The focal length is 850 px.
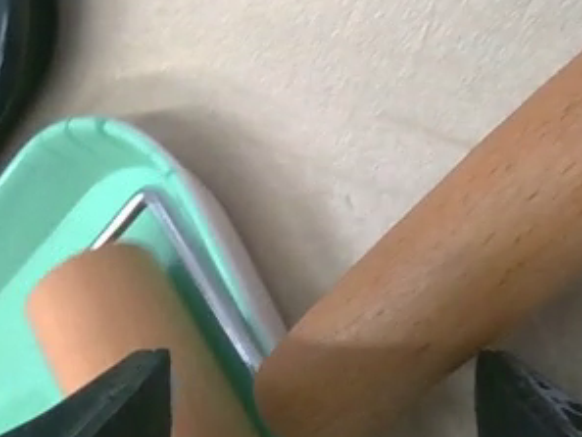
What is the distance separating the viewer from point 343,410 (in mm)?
137

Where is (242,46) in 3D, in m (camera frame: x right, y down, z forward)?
(-0.010, -0.037, 0.185)

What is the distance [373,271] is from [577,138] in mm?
39

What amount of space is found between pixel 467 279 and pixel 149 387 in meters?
0.049

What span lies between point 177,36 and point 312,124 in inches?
1.79

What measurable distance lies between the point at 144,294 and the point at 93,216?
0.159ft

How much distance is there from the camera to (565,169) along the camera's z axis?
0.115 meters

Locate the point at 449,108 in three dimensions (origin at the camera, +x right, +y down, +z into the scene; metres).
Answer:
(0.029, -0.020, 0.153)

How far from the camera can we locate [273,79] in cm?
18.0

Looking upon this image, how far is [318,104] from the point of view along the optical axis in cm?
17.2

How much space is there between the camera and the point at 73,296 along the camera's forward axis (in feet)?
0.571

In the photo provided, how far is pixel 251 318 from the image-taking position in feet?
0.534

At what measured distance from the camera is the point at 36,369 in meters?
0.235

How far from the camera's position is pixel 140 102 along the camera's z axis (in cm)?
20.8

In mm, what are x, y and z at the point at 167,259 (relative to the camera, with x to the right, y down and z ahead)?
(-27, 9, 191)

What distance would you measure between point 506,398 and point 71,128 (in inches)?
4.63

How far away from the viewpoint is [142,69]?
0.206 metres
